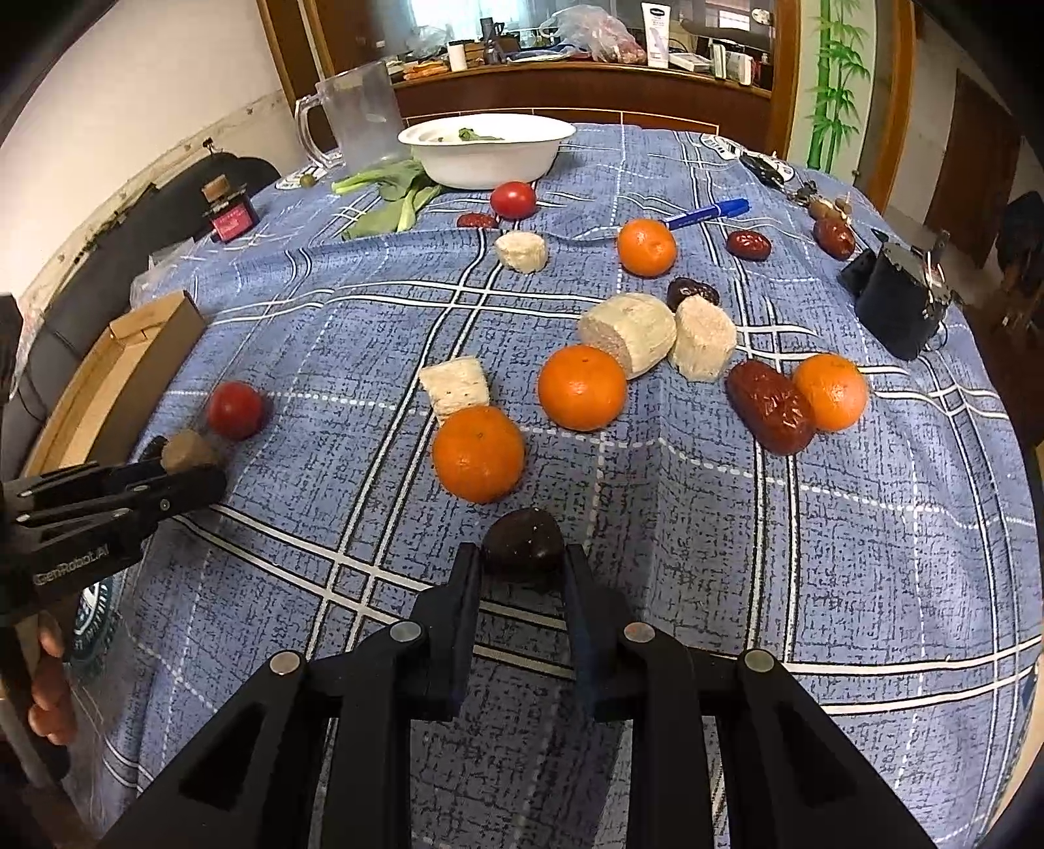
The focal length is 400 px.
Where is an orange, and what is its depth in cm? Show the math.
Pixel: (581, 387)
Endpoints: (537, 388), (626, 388)
Apparent span = 626 - 537 = 89 px
Actual span ≈ 3.2 cm
Depth = focal length · actual span / apparent span = 400 · 3.2 / 89 = 14.4 cm
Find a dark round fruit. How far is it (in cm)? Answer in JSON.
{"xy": [683, 287], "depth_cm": 17.4}
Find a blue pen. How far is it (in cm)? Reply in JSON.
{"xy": [734, 208], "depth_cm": 24.1}
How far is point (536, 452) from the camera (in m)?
0.152
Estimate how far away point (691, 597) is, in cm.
11.5
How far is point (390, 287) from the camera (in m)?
0.221
